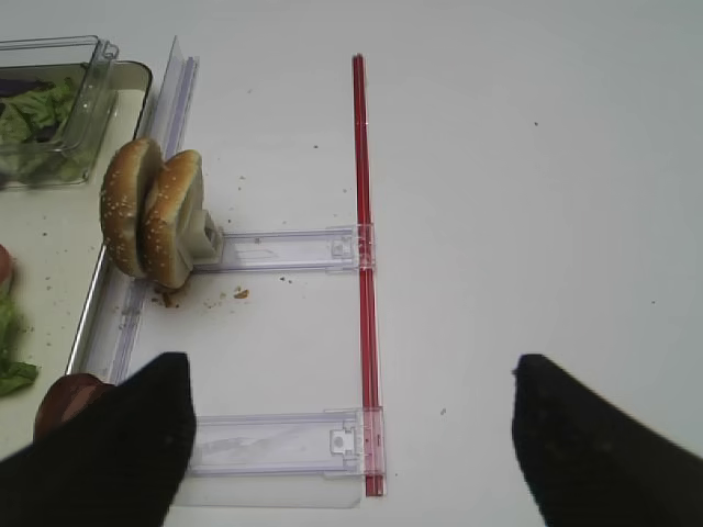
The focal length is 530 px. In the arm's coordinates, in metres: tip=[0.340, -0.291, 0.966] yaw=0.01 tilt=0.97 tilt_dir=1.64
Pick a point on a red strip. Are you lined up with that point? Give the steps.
Red strip: at (369, 348)
Going straight down, the gripper lands at: (382, 525)
Gap right in the image ~ -0.006 m
Gap up in the image ~ 0.103 m
Image right, in the arm's axes = (cos(yaw), sin(yaw)) = (cos(0.01), sin(0.01)) = (1.000, 0.010)
Image up, in the arm's axes = (-sin(yaw), cos(yaw)) = (-0.010, 1.000)
Move = gap right * image right + gap up * image up = -0.006 * (1.000, 0.010) + 0.103 * (-0.010, 1.000) = (-0.007, 0.103) m
Target = tip + move = (0.340, -0.291) + (-0.007, 0.103) = (0.333, -0.188) m
Length of the move = sqrt((-0.007)**2 + 0.103**2) = 0.103 m
Lined up (within 0.02 m)? 0.103 >= 0.02, so no
